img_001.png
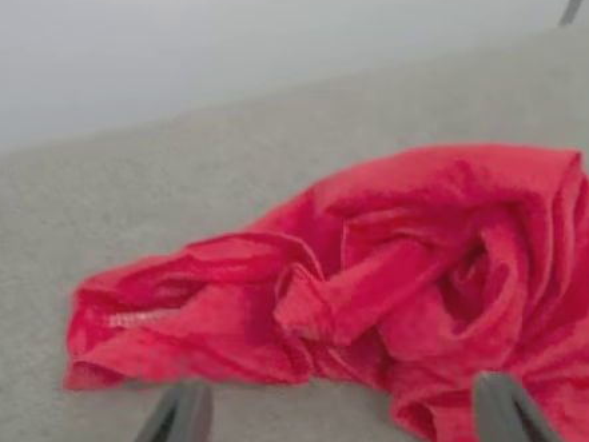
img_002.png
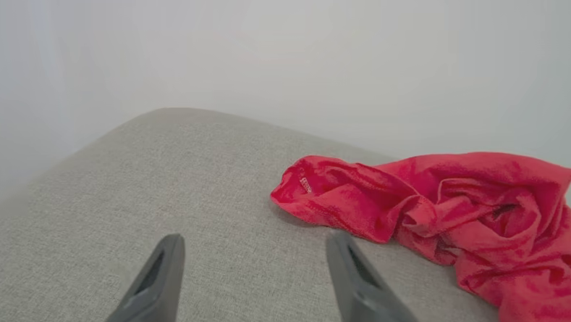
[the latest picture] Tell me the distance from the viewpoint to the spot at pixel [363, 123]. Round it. approximately 24 inches
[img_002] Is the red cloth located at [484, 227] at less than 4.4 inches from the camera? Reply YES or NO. NO
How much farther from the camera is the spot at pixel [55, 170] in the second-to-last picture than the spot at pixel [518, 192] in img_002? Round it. 3 inches
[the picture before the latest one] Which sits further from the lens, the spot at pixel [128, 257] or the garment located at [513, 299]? the spot at pixel [128, 257]
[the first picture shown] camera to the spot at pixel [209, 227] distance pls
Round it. approximately 13 inches
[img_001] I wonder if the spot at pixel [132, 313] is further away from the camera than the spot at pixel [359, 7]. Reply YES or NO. NO
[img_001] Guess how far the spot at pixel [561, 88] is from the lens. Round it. approximately 17 inches
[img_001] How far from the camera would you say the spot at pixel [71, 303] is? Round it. approximately 11 inches
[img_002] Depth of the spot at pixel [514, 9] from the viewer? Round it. approximately 20 inches
